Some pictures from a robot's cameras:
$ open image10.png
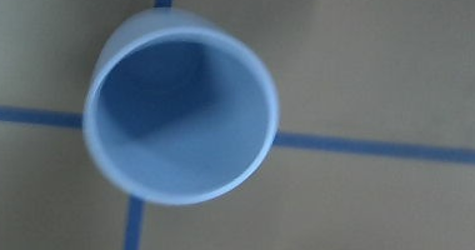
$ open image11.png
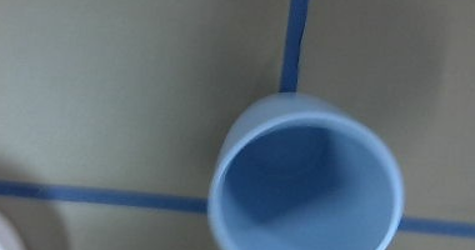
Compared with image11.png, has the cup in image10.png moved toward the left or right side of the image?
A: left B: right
A
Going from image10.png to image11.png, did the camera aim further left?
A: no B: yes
B
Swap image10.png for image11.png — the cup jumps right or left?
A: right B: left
A
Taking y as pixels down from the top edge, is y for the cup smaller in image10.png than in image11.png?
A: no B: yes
B
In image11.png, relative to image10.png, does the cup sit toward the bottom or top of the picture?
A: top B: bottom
B
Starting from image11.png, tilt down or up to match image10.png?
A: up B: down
B
